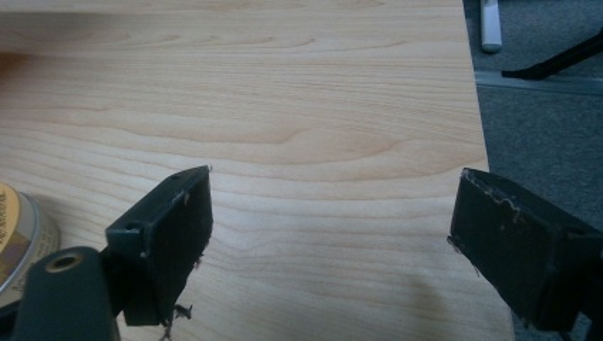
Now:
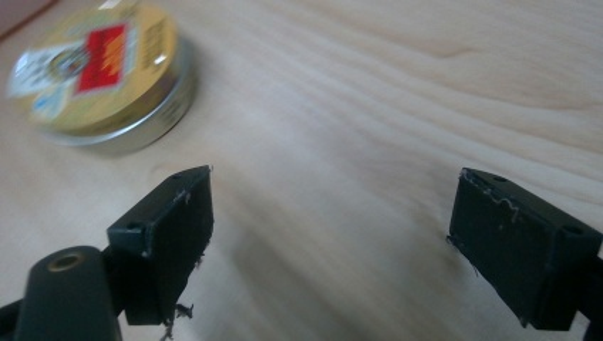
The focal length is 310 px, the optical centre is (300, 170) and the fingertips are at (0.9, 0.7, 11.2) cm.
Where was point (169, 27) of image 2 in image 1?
[12, 196]
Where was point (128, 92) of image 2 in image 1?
out of view
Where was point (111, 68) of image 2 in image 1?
out of view
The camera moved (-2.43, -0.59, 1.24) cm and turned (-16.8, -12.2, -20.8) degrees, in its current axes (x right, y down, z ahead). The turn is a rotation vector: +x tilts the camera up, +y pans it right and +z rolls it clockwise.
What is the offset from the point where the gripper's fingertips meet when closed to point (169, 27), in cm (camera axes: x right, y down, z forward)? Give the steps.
Match in image 1: (12, 196)
Lens distortion: small
Corrected for the turn = (12, 196) rotated by (16.8, 12.2, 20.8) degrees = (126, 24)
Parallax in x = 126 - 169 = -43 px
Pixels from centre = 126 - 300 = -174 px
Depth = (focal length * move right - pixels from centre * move ahead) / parallax = (310 * (-2.43) - (-174) * 1.24) / (-43) = (-753.3 - (-215.76)) / (-43) = -537.54 / (-43) = 12.5 cm
Right of the camera = (x - centre x) * depth / focal length = (169 - 300) * 12.5 / 310 = -5.3 cm
Down from the camera = (y - centre y) * depth / focal length = (27 - 170) * 12.5 / 310 = -5.8 cm
Offset = (right, down, depth) - fingertips = (-5.3, -5.8, 12.5) - (0.9, 0.7, 11.2) = (-6.2, -6.5, 1.3) cm
Would the fingertips close on that exact spot? no
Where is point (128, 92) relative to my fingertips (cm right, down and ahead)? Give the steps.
Match in image 1: out of view, so can't triangulate
Depth by eye: about 11.6 cm
Right of the camera = (x - centre x) * depth / focal length = (128 - 300) * 11.6 / 310 = -6.4 cm
Down from the camera = (y - centre y) * depth / focal length = (92 - 170) * 11.6 / 310 = -2.9 cm
Offset = (right, down, depth) - fingertips = (-6.4, -2.9, 11.6) - (0.9, 0.7, 11.2) = (-7.3, -3.6, 0.4) cm
Would the fingertips close on that exact spot? no
